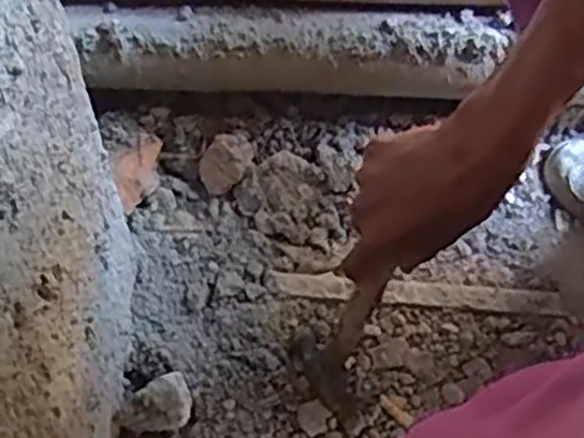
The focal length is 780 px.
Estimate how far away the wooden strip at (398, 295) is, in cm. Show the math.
Edges: (268, 282), (560, 303)
Actual size ~ 28.1 cm
Size in pixels = sqrt((560 - 268)**2 + (303 - 282)**2) = 293 px
Depth = focal length * actual size / size in pixels = 780 * 28.1 / 293 = 74.8 cm
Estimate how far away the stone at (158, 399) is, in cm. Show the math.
Edges: (115, 414), (190, 414)
Actual size ~ 6.6 cm
Size in pixels = 190 - 115 = 75 px
Depth = focal length * actual size / size in pixels = 780 * 6.6 / 75 = 68.6 cm
